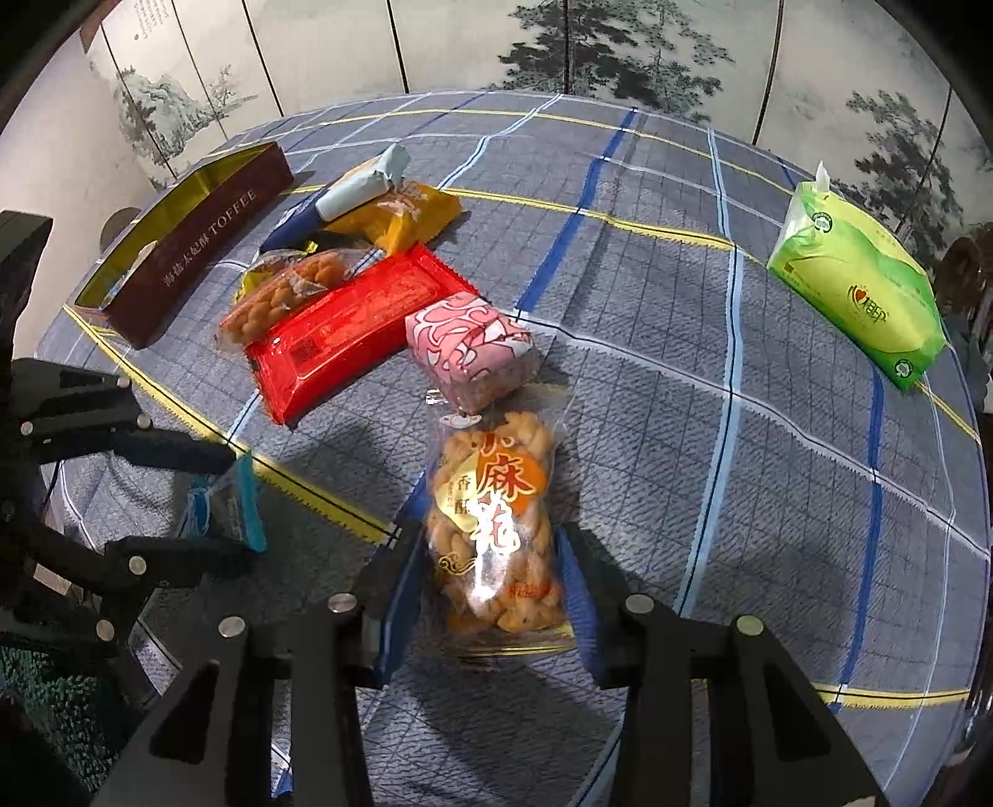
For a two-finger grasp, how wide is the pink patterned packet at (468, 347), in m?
0.039 m.
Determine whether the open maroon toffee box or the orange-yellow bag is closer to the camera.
The orange-yellow bag.
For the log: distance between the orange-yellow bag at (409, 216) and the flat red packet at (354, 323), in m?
0.074 m.
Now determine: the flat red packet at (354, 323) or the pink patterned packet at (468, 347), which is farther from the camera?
The flat red packet.
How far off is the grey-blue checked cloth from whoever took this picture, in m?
0.185 m.
